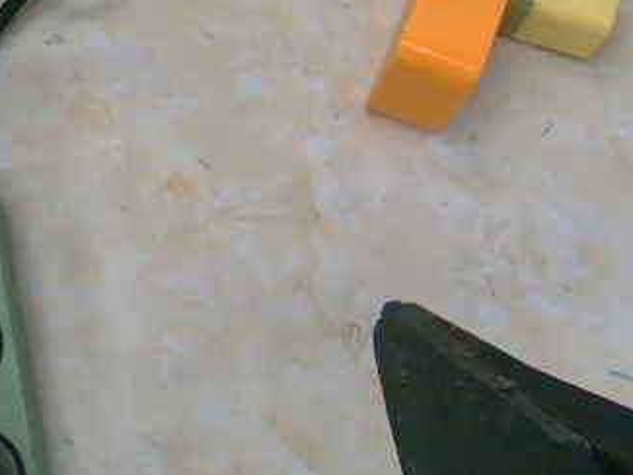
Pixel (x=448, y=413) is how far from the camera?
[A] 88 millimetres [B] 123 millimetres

B

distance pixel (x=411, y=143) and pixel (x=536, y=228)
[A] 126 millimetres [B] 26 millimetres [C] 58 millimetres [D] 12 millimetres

C

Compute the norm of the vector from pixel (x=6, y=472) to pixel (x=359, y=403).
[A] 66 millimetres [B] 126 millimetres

B

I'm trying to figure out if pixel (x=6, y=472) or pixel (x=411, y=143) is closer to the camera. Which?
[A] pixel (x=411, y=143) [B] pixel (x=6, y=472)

B

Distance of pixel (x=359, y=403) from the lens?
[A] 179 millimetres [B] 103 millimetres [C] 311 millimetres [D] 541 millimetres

C

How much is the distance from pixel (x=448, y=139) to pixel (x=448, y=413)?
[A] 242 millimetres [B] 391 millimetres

A

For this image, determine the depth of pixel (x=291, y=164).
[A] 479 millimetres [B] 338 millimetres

B

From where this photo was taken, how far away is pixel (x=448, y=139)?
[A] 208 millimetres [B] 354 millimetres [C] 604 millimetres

B

